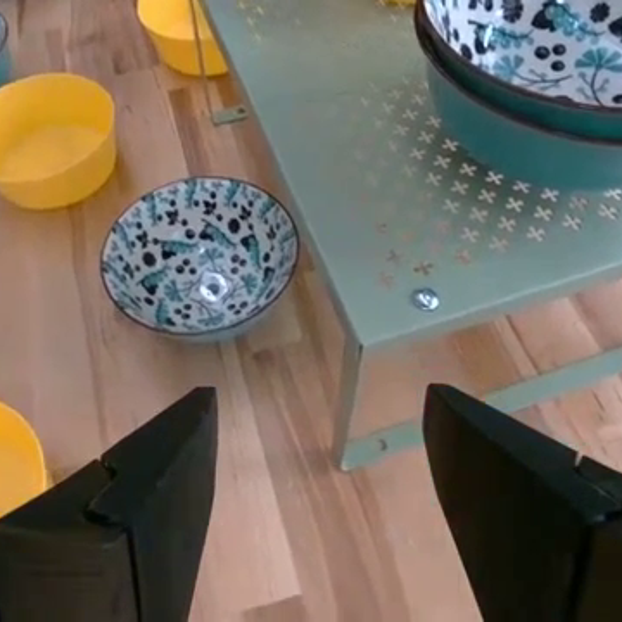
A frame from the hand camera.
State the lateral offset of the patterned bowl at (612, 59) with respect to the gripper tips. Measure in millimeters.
126 mm right.
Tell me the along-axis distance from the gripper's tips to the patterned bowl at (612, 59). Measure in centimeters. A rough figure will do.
15 cm.
